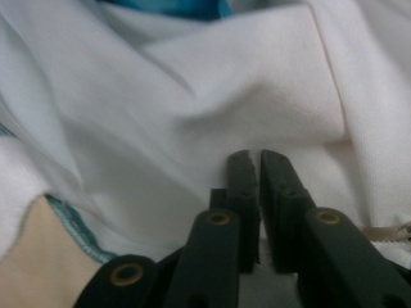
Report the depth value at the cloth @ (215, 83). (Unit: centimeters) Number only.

11.5

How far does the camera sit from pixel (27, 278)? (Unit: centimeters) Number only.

13.1

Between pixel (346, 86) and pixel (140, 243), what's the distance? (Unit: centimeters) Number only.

10.6

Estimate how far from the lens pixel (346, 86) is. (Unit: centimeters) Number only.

10.2

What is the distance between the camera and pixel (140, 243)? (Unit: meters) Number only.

0.124

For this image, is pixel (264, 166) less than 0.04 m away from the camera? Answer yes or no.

No

